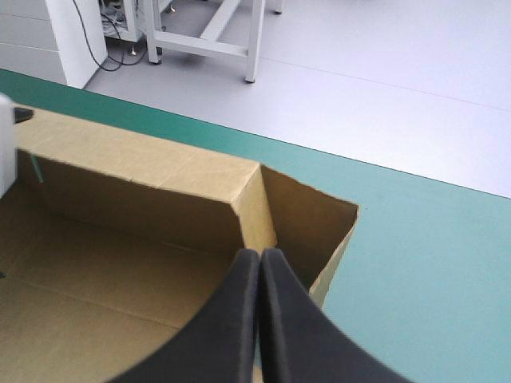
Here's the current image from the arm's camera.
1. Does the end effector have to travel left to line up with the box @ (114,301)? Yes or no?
yes
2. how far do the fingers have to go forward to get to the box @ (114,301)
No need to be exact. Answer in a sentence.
The forward distance from the fingertips along the tool axis to the box @ (114,301) is 11 inches.
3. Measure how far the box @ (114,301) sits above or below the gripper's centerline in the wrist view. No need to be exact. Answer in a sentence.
In the tool frame, the up-or-down offset from the tool line to the box @ (114,301) is 9 inches down.
